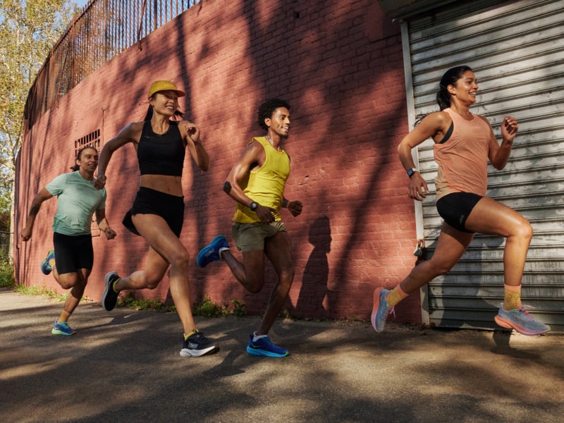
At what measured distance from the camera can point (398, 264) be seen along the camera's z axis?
5.59 metres

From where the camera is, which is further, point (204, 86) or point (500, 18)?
point (204, 86)

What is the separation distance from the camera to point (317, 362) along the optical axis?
3998 millimetres

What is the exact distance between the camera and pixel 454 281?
5.30 m

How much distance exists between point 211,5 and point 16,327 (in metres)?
5.78

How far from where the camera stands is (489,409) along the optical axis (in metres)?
2.71

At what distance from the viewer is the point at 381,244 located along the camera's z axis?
5.75m

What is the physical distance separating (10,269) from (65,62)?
9.30m

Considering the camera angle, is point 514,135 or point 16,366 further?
point 16,366

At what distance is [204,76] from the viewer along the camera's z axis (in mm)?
8281

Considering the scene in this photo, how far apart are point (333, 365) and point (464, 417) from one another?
4.50ft

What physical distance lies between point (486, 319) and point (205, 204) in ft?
15.1

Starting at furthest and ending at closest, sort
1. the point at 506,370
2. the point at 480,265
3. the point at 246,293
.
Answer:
the point at 246,293, the point at 480,265, the point at 506,370

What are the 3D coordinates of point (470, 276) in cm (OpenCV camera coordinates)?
(198, 68, 521)

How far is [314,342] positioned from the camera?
4879 millimetres

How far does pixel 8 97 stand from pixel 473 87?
2258cm

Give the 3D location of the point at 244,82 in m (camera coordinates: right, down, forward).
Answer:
(-0.56, -1.97, 7.56)

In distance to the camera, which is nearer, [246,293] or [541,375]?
[541,375]

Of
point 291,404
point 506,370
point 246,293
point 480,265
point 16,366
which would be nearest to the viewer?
point 291,404

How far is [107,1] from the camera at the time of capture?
11.7 metres

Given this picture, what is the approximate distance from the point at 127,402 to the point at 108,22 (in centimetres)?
1065

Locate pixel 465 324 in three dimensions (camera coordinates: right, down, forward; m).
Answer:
(1.91, 1.18, 5.18)

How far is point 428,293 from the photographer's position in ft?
17.8
